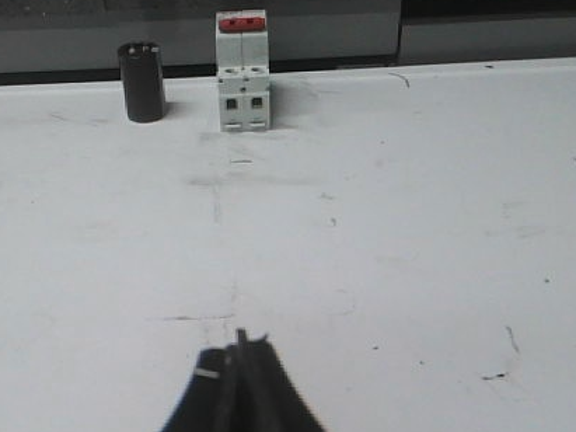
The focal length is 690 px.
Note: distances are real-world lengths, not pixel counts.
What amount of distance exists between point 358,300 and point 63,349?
5.69 inches

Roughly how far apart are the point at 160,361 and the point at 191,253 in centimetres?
7.8

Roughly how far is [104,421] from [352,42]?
381mm

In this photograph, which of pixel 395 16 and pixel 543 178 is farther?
pixel 395 16

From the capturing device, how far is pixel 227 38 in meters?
0.458

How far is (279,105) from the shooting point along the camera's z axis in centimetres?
51.6

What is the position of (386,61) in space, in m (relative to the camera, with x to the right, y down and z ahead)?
(0.080, -0.127, 0.577)

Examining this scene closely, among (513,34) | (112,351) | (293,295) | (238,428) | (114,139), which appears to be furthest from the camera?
(513,34)

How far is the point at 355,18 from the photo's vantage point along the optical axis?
0.552 metres

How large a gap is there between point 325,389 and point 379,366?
0.027 m

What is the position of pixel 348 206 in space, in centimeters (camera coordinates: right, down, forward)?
(3.5, -0.5, 41.2)

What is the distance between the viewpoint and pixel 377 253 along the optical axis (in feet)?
1.234

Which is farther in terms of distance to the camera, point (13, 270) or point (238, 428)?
point (13, 270)

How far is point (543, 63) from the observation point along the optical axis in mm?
567

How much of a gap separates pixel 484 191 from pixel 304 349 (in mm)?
168

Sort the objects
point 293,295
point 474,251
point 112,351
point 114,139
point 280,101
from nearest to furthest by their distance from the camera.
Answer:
point 112,351 < point 293,295 < point 474,251 < point 114,139 < point 280,101

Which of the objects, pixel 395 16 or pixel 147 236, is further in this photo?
pixel 395 16

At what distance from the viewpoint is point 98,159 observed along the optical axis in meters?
0.459

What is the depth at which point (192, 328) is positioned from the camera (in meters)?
0.331

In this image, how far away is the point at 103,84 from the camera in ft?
1.800

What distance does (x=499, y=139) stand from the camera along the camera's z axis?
47.3 cm

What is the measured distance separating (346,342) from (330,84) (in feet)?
0.892

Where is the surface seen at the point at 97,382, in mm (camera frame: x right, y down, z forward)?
(-85, 74, 304)
